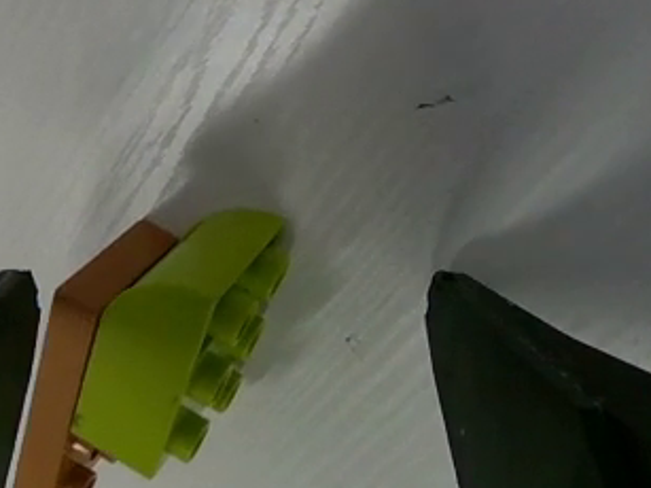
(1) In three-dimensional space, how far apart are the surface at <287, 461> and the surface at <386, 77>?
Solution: My estimate is 9.2 cm.
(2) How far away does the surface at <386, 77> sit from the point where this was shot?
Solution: Its depth is about 14.3 cm.
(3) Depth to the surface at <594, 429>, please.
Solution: Close to 8.7 cm.
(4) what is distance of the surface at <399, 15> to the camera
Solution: 13.8 cm from the camera.
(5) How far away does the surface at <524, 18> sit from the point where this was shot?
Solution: I'd estimate 13.2 cm.
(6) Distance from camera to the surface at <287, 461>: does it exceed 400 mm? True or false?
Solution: false
